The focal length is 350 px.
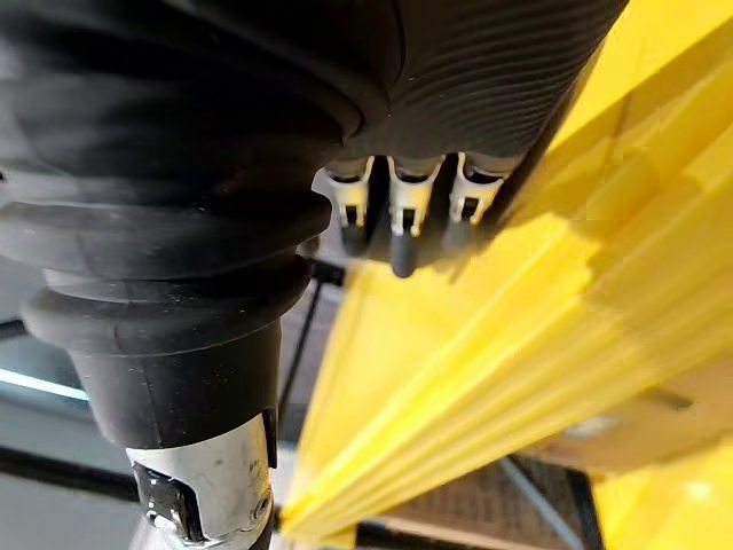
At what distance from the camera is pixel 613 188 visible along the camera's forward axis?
0.097 m

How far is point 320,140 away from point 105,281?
43 millimetres

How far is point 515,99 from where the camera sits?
7.1 centimetres

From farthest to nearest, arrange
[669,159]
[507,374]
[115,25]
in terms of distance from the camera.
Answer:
[507,374] > [669,159] > [115,25]

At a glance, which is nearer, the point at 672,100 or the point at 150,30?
the point at 150,30

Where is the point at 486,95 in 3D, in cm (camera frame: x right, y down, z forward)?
(2.5, -3.8, 6.8)

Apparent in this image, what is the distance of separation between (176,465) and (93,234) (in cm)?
5.5

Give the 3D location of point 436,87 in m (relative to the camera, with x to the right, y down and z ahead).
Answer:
(0.015, -0.038, 0.065)

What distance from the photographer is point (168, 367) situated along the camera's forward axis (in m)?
0.067

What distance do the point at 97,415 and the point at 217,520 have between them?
4.0 cm

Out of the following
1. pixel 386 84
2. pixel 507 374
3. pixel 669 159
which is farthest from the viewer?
pixel 507 374

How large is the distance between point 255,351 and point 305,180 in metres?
0.038

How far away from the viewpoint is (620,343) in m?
0.110

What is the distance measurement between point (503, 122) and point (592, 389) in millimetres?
103

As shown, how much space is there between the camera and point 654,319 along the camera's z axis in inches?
3.97

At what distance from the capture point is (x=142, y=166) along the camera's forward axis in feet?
0.156

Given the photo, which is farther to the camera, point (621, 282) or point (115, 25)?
point (621, 282)

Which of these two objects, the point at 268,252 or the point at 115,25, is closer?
the point at 115,25

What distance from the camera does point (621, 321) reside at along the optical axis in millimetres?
103

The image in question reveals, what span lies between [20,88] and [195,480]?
0.080 meters

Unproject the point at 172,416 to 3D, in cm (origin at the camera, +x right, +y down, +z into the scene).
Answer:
(-3.8, 2.7, 7.2)

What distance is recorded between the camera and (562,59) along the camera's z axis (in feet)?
0.204

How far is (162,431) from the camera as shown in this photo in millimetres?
73
